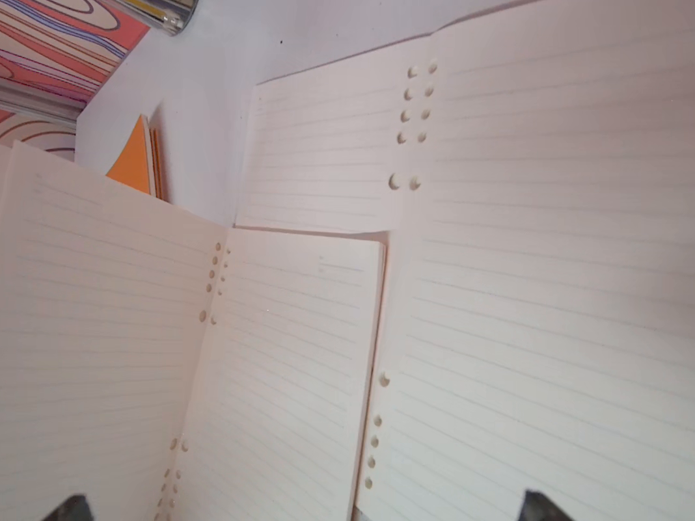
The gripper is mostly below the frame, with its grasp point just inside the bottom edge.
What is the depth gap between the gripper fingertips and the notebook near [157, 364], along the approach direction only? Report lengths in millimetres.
183 mm
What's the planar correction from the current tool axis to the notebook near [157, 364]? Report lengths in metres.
left: 0.110 m; down: 0.103 m
